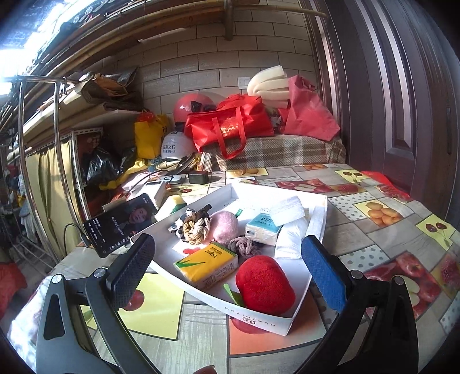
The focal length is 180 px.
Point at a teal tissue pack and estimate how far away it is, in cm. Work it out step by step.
Pixel: (263, 230)
Endpoints: (247, 223), (278, 232)
Size in pixels = sqrt((278 - 247)^2 + (232 - 223)^2) = 32 px
Actual size: about 4.9 cm
Distance from the camera = focal length * actual size / size in pixels = 180 * 4.9 / 32 = 27.6 cm
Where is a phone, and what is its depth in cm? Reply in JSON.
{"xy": [121, 224], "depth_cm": 28.5}
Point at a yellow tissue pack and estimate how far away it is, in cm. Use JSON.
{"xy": [207, 265], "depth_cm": 20.2}
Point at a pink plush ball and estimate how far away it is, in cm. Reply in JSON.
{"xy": [226, 227], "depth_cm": 26.0}
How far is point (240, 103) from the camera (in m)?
0.783
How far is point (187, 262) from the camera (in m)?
0.209
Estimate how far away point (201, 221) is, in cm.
25.2
